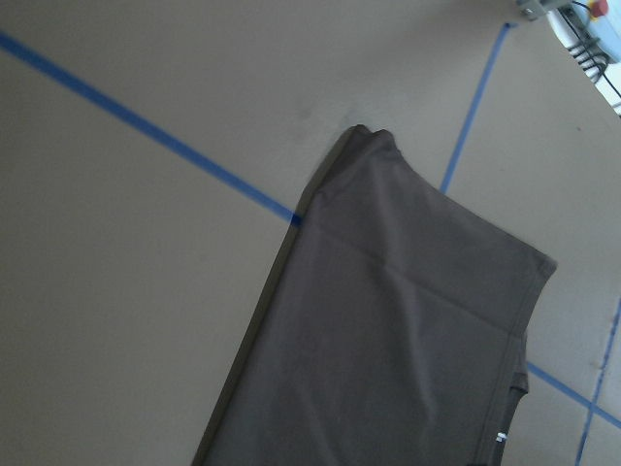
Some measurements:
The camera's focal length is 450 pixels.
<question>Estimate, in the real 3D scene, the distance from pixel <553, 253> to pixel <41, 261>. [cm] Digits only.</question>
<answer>56.9</answer>
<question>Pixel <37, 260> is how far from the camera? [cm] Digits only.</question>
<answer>28.9</answer>
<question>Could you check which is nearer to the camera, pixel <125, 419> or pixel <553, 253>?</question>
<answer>pixel <125, 419></answer>
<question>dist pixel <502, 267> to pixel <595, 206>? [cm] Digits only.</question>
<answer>22.6</answer>
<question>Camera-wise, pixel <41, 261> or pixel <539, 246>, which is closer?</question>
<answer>pixel <41, 261></answer>
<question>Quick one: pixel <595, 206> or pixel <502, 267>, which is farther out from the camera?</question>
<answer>pixel <595, 206></answer>
